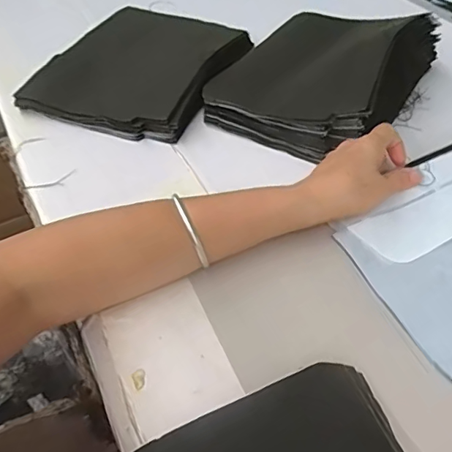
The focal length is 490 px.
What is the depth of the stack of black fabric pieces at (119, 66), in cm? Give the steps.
Edge pixels: (14, 104), (252, 44)
True size ≈ 31.4 cm
Apparent size = √((252 − 14)² + (104 − 44)²) = 245 px
Depth = focal length × true size ÷ apparent size = 490 × 31.4 ÷ 245 = 62.8 cm
